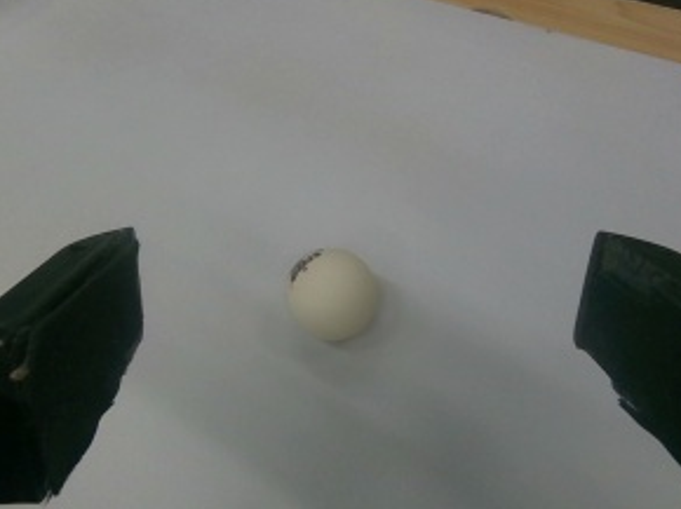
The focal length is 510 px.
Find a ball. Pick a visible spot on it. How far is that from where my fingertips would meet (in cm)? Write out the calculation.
Where the fingertips would meet: pixel (347, 256), depth ≈ 11.2 cm
Ball: pixel (334, 294), depth ≈ 20.8 cm
Forward = object depth − fingertip depth = 20.8 − 11.2 = 9.6 cm
Right of the fingertips ≈ 0.2 cm
Down from the fingertips ≈ 2.1 cm
Total distance = √(forward² + right² + down²) = √(9.6² + 0.2² + 2.1²) = 9.8 cm
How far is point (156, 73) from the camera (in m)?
0.355
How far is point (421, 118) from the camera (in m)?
0.315
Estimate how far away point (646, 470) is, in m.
0.196
